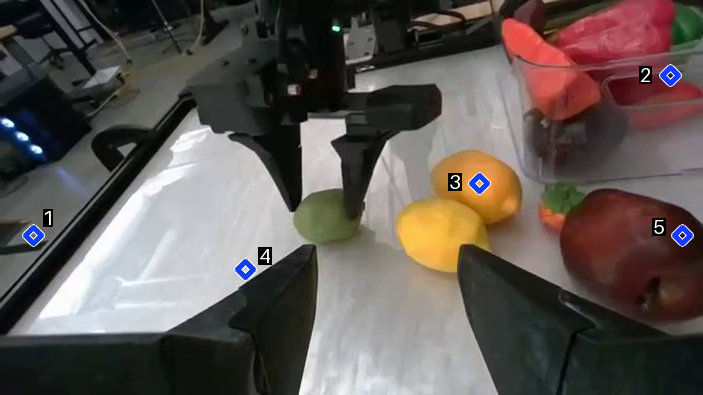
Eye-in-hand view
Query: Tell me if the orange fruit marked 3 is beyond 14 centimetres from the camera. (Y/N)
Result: Y
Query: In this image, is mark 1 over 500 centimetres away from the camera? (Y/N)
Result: N
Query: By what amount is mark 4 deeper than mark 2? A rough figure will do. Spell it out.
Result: Eleven centimetres
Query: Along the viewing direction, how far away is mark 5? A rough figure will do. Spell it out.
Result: Sixteen centimetres
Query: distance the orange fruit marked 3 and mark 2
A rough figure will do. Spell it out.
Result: Twelve centimetres
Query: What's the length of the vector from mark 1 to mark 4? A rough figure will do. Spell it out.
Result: Two hundred forty-nine centimetres
